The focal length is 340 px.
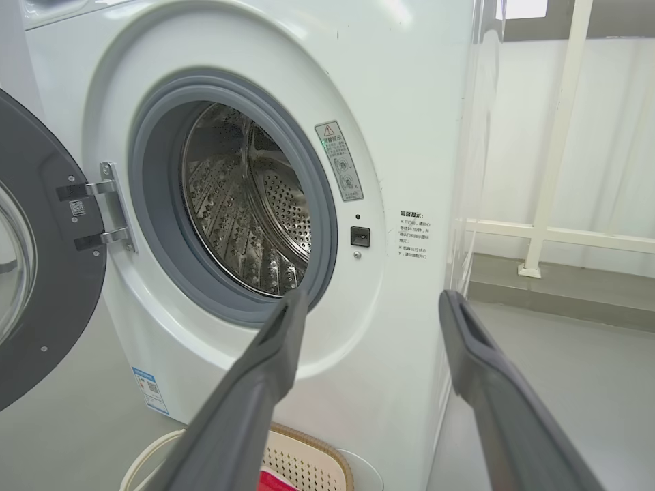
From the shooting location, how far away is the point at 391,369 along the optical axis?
39.4 cm

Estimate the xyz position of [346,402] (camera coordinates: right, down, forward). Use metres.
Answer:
(0.027, 0.218, 0.447)

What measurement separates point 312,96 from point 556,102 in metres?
1.095

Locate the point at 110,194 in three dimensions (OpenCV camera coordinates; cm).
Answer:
(-33.0, -7.7, 55.0)

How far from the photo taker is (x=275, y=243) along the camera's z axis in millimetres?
907

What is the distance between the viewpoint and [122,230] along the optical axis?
0.567m

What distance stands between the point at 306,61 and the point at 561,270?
1289 millimetres

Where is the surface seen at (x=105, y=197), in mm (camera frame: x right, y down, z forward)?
(-337, -72, 549)

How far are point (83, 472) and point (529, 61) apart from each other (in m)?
1.603

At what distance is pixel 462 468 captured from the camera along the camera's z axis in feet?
1.884

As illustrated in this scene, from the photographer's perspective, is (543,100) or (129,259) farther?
(543,100)

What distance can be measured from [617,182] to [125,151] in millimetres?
1396

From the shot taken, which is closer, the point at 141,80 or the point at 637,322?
the point at 141,80

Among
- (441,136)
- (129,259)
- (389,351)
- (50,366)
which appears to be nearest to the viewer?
(441,136)

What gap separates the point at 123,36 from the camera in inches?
17.14

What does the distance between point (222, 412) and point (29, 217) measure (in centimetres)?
54.7

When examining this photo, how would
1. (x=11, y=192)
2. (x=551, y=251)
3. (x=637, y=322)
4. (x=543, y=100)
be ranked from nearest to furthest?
(x=11, y=192) → (x=637, y=322) → (x=543, y=100) → (x=551, y=251)

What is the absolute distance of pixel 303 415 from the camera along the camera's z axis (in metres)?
0.500

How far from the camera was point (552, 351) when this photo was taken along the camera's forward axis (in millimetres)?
870

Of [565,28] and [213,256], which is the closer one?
[213,256]

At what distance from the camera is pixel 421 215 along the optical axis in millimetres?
318

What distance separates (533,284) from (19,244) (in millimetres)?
1307

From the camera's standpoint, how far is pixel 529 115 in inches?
43.66
